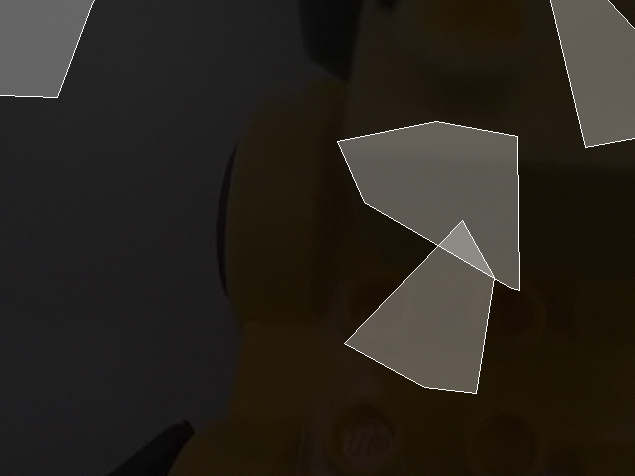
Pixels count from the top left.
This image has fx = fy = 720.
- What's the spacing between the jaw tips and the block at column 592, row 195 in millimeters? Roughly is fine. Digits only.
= 56
